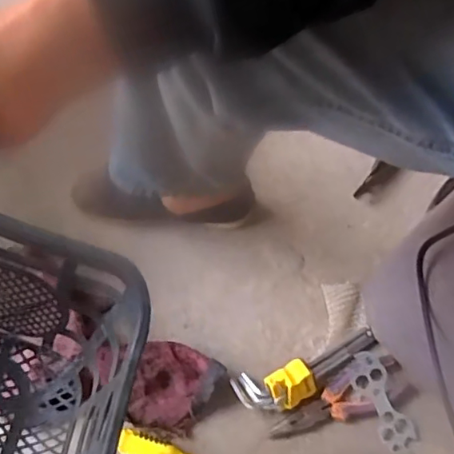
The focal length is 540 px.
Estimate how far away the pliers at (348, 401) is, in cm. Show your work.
Edge pixels: (269, 437), (407, 385)
Real size across the line of sight ≈ 18.3 cm
Size in pixels = sqrt((407 - 269)^2 + (437 - 385)^2) = 147 px
Distance from the camera = focal length * real size / size in pixels = 540 * 18.3 / 147 = 67.2 cm
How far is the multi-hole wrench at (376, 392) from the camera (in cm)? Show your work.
Edge pixels: (357, 353), (407, 453)
Real size across the line of sight ≈ 14.0 cm
Size in pixels = sqrt((407 - 357)^2 + (453 - 353)^2) = 112 px
Distance from the camera = focal length * real size / size in pixels = 540 * 14.0 / 112 = 67.5 cm
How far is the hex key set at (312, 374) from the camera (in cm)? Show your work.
Edge pixels: (236, 396), (377, 343)
Real size across the line of sight ≈ 18.9 cm
Size in pixels = sqrt((377 - 236)^2 + (396 - 343)^2) = 151 px
Distance from the camera = focal length * real size / size in pixels = 540 * 18.9 / 151 = 67.6 cm
